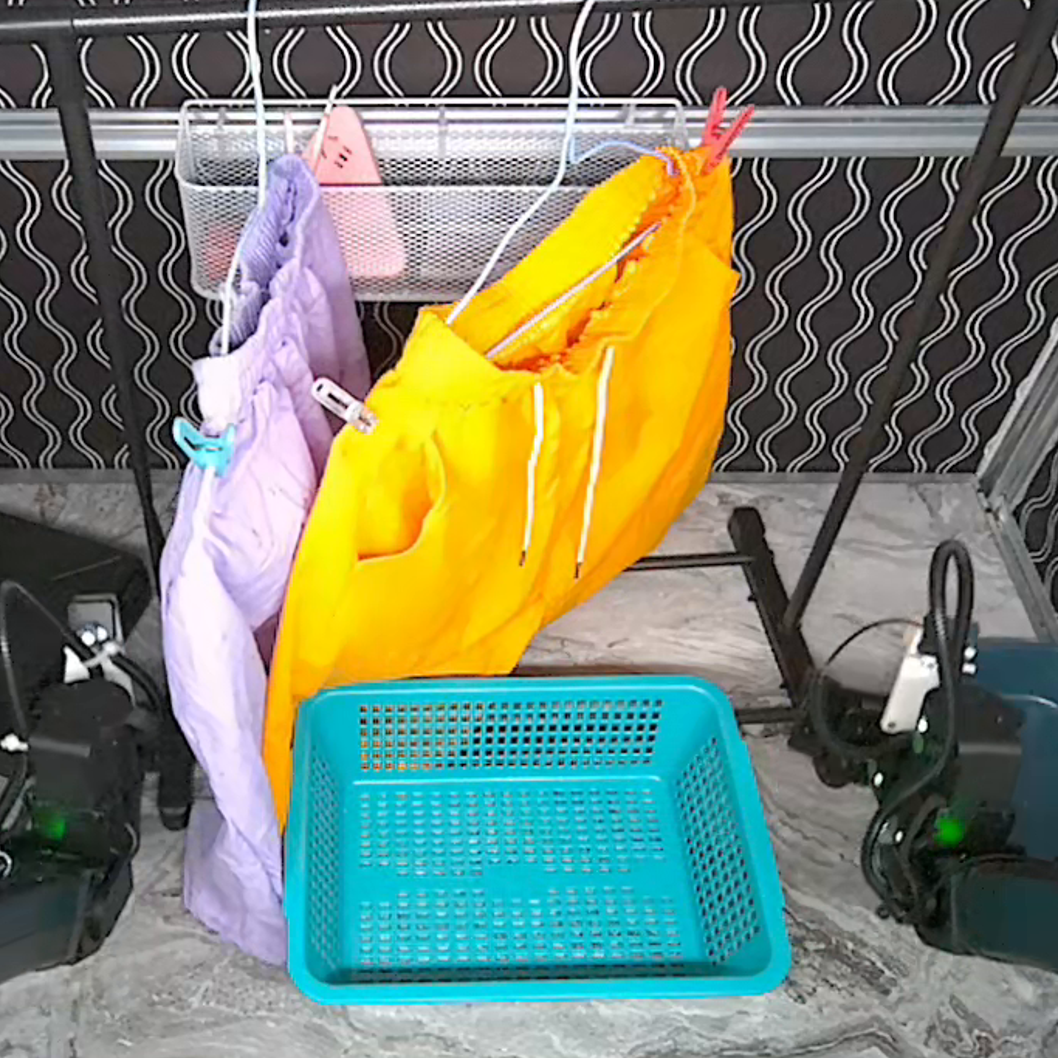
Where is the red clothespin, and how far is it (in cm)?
(721, 137), 79.1 cm
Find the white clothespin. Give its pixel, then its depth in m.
(322, 389), 0.629 m
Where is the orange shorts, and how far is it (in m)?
(522, 457), 0.801 m
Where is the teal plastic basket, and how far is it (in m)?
(454, 840), 0.972 m
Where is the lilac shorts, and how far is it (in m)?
(225, 529), 0.627 m
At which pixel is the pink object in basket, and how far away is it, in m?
(358, 209), 0.879 m
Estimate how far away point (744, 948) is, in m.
0.848
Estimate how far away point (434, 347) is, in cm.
66.2
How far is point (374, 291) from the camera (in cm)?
93.1
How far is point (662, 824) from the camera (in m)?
0.974
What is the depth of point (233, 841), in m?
0.759
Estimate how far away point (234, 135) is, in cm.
92.7
